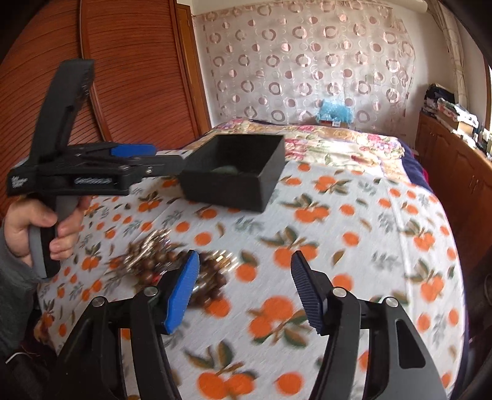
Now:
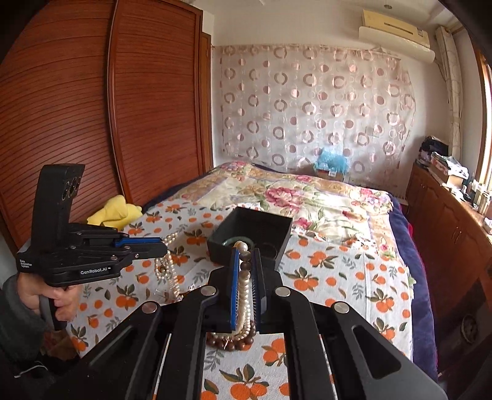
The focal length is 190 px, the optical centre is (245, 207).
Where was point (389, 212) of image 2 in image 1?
[401, 157]
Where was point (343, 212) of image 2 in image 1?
[352, 157]
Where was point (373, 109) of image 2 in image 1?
[371, 57]
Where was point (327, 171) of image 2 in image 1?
[330, 122]
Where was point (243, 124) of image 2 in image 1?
[236, 85]
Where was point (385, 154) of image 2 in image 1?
[389, 102]
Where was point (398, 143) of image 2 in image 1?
[401, 90]
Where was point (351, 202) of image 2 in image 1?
[359, 147]
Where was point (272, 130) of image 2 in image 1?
[268, 86]
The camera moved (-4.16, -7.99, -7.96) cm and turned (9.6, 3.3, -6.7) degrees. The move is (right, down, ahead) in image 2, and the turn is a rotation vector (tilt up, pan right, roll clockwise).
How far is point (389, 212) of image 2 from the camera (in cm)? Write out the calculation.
In image 1: (401, 157)
Lens distortion: too large to triangulate
Depth ≈ 99.3 cm
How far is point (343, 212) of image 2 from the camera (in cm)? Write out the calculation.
In image 1: (352, 157)
Lens distortion: too large to triangulate
Depth ≈ 101.2 cm
